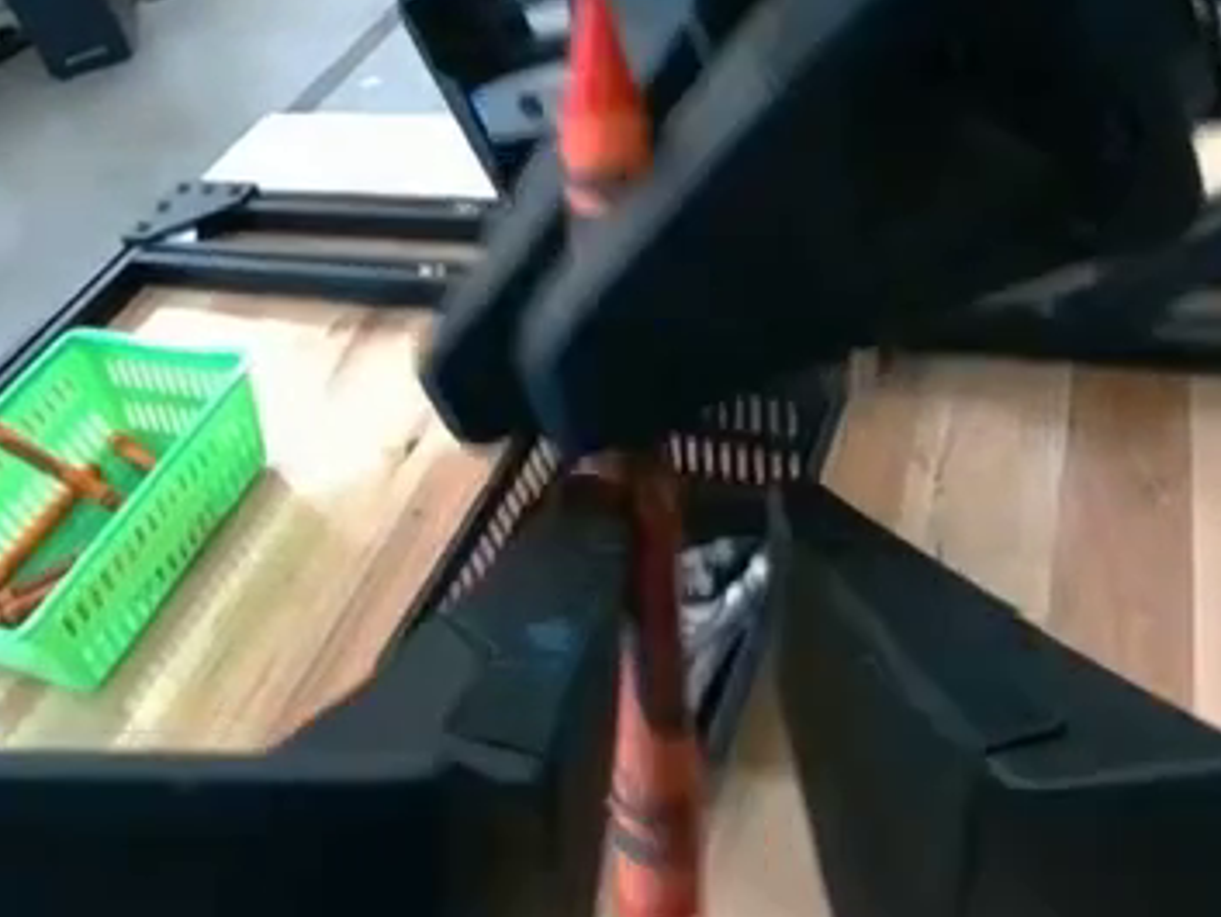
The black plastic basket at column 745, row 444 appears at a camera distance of 16.9 in.
